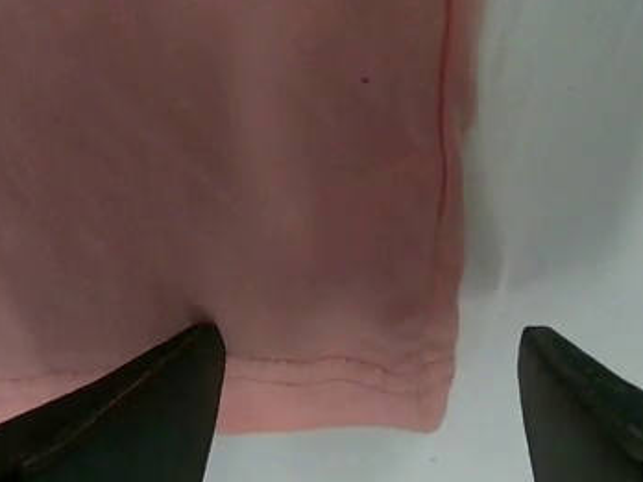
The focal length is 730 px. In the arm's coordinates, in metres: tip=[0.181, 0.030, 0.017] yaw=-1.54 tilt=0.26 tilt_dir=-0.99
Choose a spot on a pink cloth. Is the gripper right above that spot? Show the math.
Pink cloth: at (143, 60)
Spot straight below the gripper: (363, 313)
Offset right in the picture ≈ -0.031 m
Offset up in the picture ≈ 0.064 m
Picture right, in the arm's axes = (cos(yaw), sin(yaw)) = (cos(-1.54), sin(-1.54)) = (0.031, -1.000)
Picture up, in the arm's axes = (-sin(yaw), cos(yaw)) = (1.000, 0.031)
Move = offset right · picture right + offset up · picture up = -0.031 · (0.031, -1.000) + 0.064 · (1.000, 0.031) = (0.063, 0.033) m
New position = tip + move = (0.181, 0.030) + (0.063, 0.033) = (0.244, 0.063) m
Length of the move = √(0.063² + 0.033²) = 0.071 m
Lined up (within 0.02 m)? 0.071 ≥ 0.02, so no
